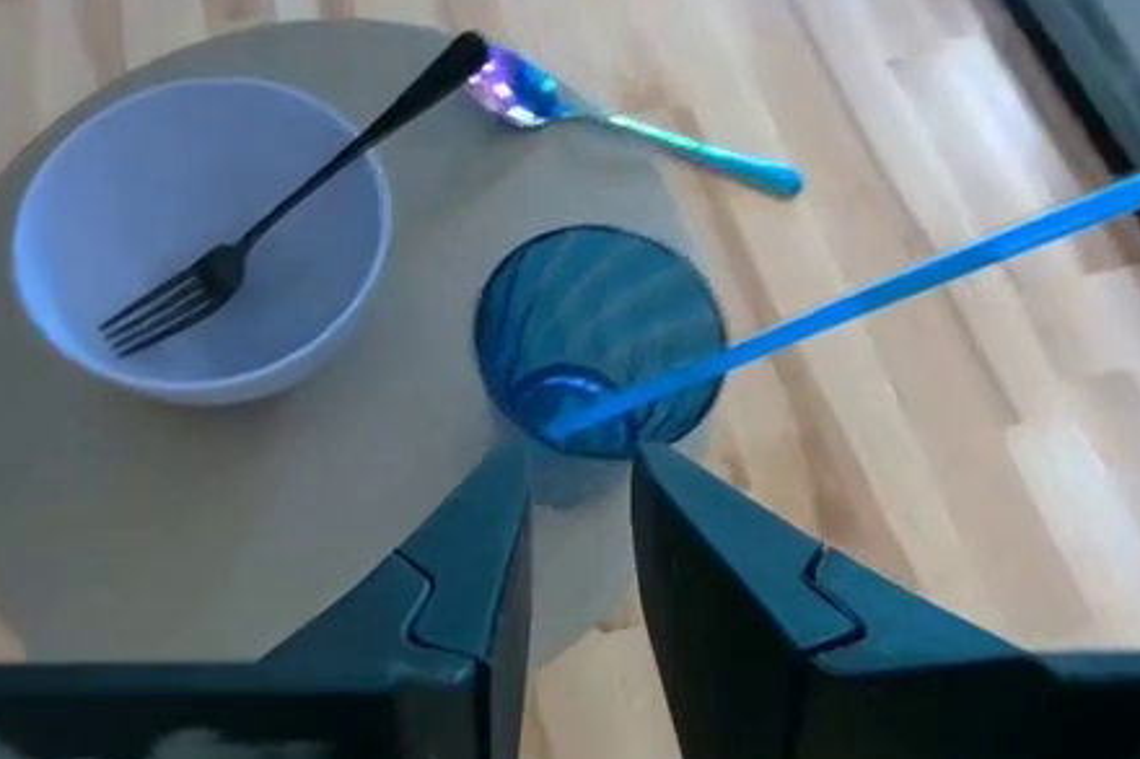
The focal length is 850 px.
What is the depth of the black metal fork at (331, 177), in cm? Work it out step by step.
Real span ≈ 20.4 cm
Edges: (116, 351), (485, 54)
Span in the image = √((485 - 116)² + (351 - 54)²) = 474 px
Distance from the camera = focal length · real span / span in the image = 850 · 20.4 / 474 = 36.6 cm
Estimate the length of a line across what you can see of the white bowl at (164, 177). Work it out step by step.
Real span ≈ 14.7 cm
Edges: (14, 240), (387, 240)
Span in the image = 387 - 14 = 373 px
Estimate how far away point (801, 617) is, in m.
0.065
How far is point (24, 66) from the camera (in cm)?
46.1
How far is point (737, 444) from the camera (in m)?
0.397
